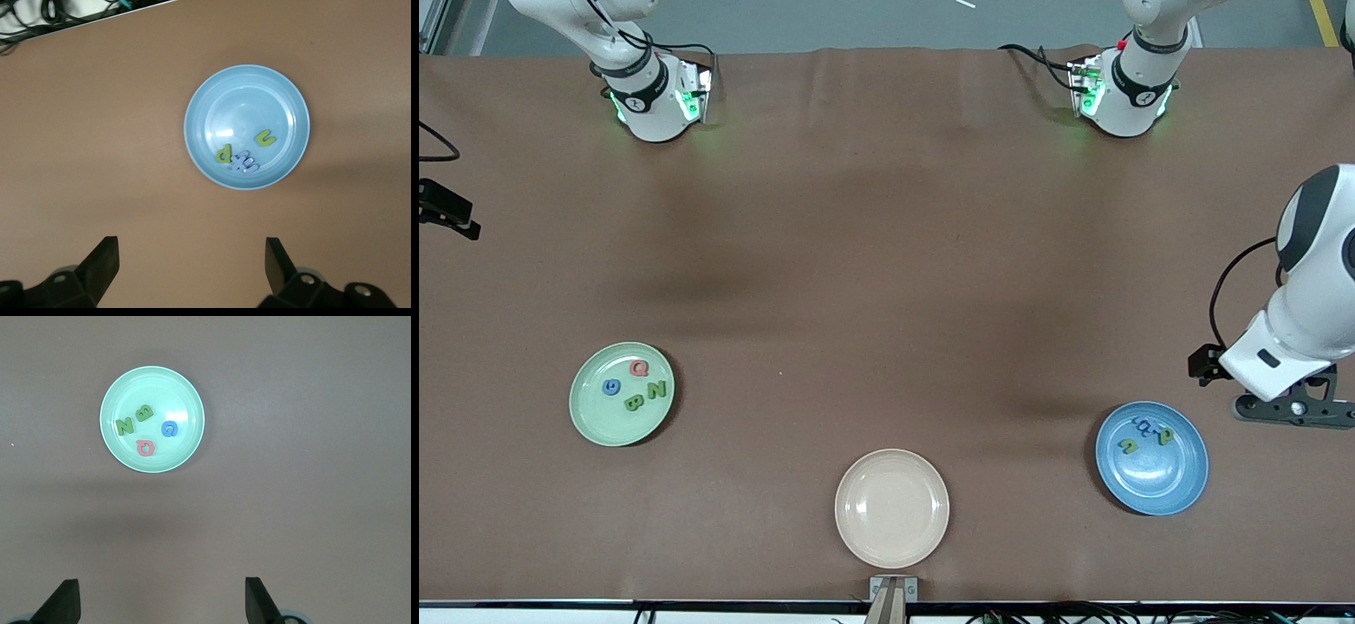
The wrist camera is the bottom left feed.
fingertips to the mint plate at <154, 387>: Left 4 centimeters; up 19 centimeters; forward 40 centimeters.
